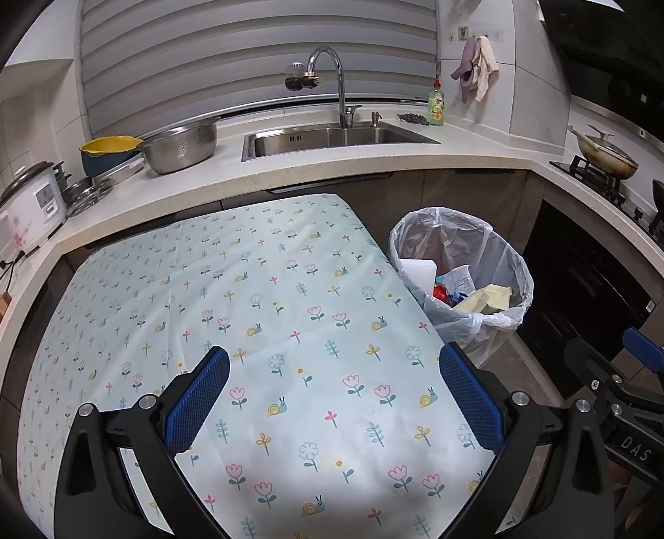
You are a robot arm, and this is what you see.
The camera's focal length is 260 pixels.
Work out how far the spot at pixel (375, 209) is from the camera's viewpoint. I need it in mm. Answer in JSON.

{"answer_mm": 642}

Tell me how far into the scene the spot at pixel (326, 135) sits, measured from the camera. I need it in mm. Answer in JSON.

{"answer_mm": 925}

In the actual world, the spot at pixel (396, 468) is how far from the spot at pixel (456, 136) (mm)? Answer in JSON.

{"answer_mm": 998}

